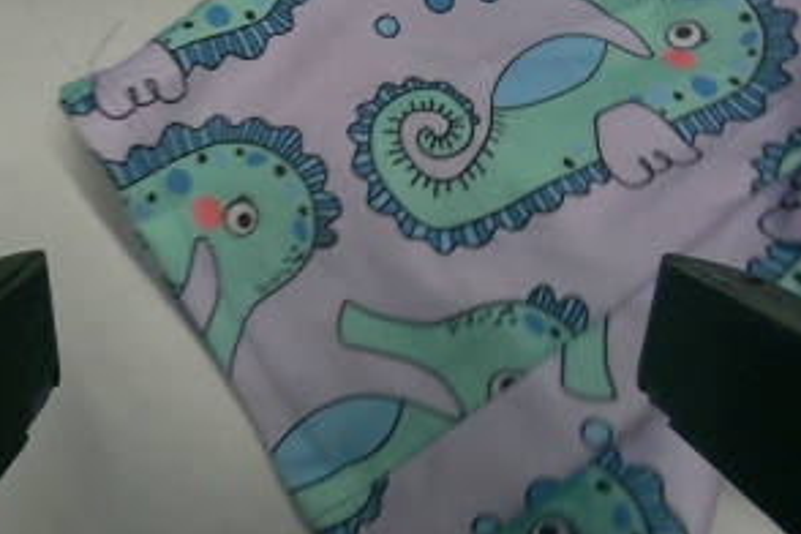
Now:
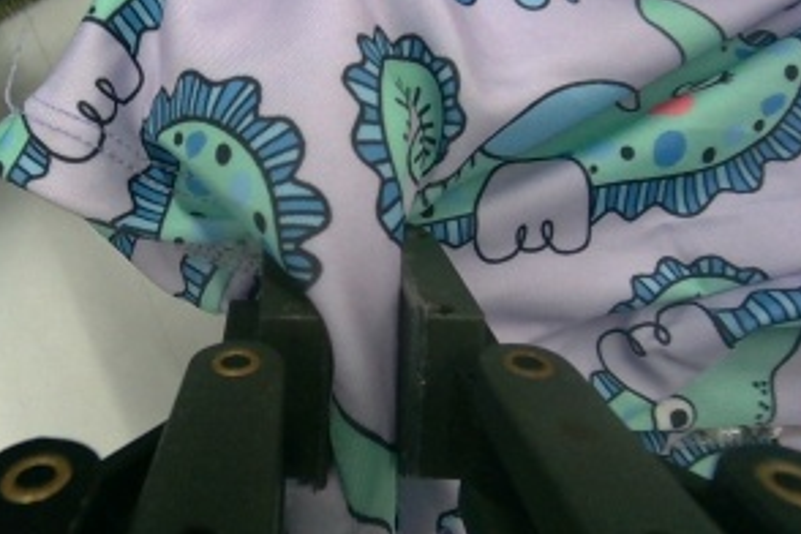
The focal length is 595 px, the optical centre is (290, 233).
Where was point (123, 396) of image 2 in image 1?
[59, 175]
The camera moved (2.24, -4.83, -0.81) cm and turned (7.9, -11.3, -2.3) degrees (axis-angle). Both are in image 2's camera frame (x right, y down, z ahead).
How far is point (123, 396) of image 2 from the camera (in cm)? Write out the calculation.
In image 1: (59, 175)
Lens distortion: small
Corrected for the turn = (59, 175) rotated by (-7.9, 11.3, 2.3) degrees = (188, 252)
Parallax in y = 252 - 396 = -144 px
Pixels from centre = 252 - 233 = 19 px
Depth = (focal length * move down - pixels from centre * move ahead) / parallax = (595 * (-4.83) - 19 * (-0.81)) / (-144) = (-2873.85 - (-15.39)) / (-144) = -2858.46 / (-144) = 19.9 cm
